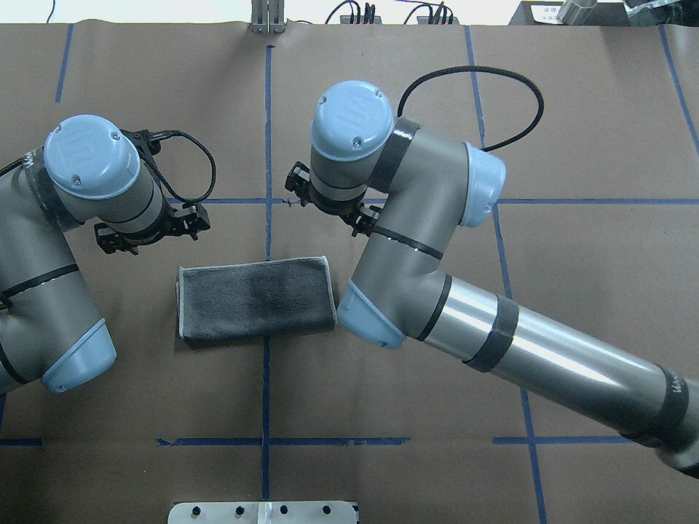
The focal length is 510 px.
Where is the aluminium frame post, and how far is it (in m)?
(267, 16), 0.990 m
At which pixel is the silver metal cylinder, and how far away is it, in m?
(572, 12), 1.079 m
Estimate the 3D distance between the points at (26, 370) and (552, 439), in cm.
72.4
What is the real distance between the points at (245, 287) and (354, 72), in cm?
48.9
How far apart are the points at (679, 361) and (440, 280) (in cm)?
57.7
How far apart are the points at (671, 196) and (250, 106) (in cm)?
77.6
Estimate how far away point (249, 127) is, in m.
0.948
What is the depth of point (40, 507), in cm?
71.8
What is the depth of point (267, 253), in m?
0.861
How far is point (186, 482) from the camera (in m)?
0.734
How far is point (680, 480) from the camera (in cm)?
74.5
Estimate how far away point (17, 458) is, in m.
0.741
